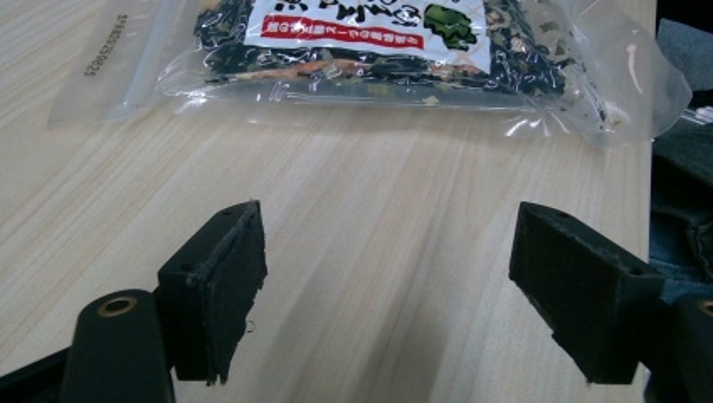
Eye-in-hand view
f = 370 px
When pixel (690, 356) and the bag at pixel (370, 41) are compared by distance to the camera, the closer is pixel (690, 356).
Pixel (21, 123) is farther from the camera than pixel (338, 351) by 3.2 centimeters.
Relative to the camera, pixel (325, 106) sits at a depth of 17.6 centimeters.
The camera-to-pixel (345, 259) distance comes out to 14.0 centimeters.
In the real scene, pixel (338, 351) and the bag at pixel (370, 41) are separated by 14.0 centimeters, point to point.
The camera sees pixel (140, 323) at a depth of 5.9 centimeters.
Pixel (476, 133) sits 17.7 centimeters from the camera.
